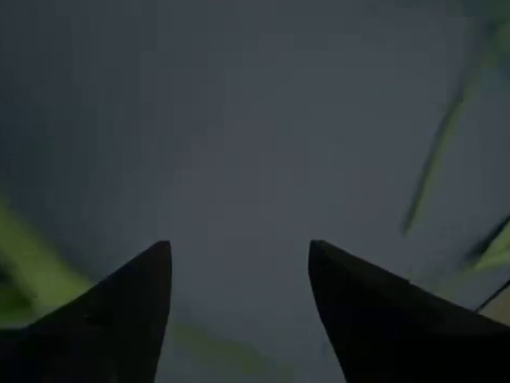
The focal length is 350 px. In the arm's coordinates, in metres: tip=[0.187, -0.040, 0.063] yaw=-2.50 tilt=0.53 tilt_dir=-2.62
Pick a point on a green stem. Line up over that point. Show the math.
Green stem: at (8, 245)
Where the gripper would land: (156, 184)
Offset right in the picture ≈ -0.067 m
Offset up in the picture ≈ -0.015 m
Picture right, in the arm's axes = (cos(yaw), sin(yaw)) = (cos(-2.50), sin(-2.50)) = (-0.801, -0.598)
Picture up, in the arm's axes = (-sin(yaw), cos(yaw)) = (0.598, -0.801)
Move = offset right × picture right + offset up × picture up = -0.067 × (-0.801, -0.598) + (-0.015) × (0.598, -0.801) = (0.045, 0.052) m
New position = tip + move = (0.187, -0.040) + (0.045, 0.052) = (0.232, 0.012) m
Distance to move = √(0.045² + 0.052²) = 0.069 m
Already lined up (within 0.02 m)? 0.069 ≥ 0.02, so no
